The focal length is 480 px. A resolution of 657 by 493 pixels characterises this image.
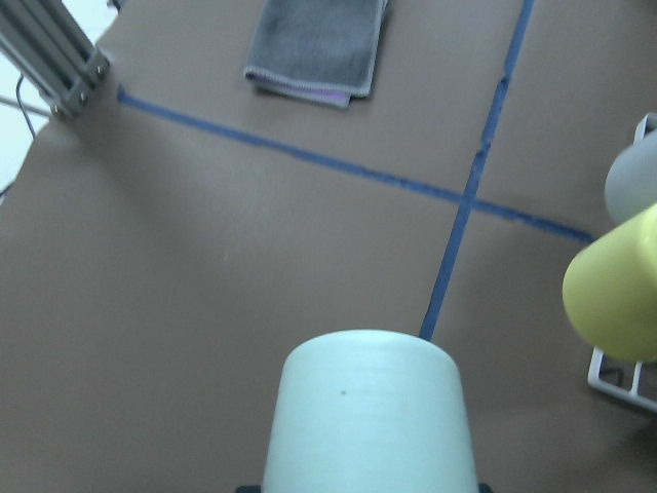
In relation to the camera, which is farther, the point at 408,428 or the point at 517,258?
the point at 517,258

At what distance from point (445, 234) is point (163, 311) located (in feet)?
0.77

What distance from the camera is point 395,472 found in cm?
10.5

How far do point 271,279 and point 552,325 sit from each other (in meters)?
0.22

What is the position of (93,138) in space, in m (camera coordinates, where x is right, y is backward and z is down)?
(-0.217, -0.441, -0.103)

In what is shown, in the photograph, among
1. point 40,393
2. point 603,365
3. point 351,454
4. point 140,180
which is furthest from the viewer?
point 140,180

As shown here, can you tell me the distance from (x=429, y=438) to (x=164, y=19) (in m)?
0.49

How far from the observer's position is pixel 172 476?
1.128 ft

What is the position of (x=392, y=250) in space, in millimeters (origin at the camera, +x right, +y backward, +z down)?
(51, -384, 1)

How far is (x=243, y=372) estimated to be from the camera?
0.36m

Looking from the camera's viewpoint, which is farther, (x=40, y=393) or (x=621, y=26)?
(x=621, y=26)

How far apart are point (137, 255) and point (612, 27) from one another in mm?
468

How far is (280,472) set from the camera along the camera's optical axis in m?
0.12

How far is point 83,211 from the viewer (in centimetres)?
41.9

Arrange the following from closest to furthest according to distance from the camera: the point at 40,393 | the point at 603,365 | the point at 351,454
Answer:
the point at 351,454
the point at 603,365
the point at 40,393

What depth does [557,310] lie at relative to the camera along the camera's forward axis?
35.9cm

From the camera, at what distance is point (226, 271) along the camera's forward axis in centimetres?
39.1

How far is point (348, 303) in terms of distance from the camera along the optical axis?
37.3cm

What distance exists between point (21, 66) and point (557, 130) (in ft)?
1.51

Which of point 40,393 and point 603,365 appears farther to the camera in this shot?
point 40,393

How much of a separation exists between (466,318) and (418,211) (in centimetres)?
9.5

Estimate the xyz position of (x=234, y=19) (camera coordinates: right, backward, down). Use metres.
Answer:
(-0.093, -0.469, -0.227)

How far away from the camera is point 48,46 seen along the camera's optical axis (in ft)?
1.34
